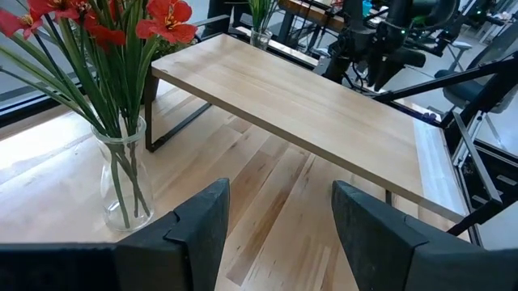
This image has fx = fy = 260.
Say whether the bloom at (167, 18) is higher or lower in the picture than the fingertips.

higher

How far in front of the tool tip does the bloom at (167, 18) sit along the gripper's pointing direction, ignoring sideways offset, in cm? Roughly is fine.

approximately 9 cm

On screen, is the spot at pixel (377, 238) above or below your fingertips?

below

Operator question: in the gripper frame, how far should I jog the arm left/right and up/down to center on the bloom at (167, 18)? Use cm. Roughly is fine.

left: 7 cm, up: 8 cm

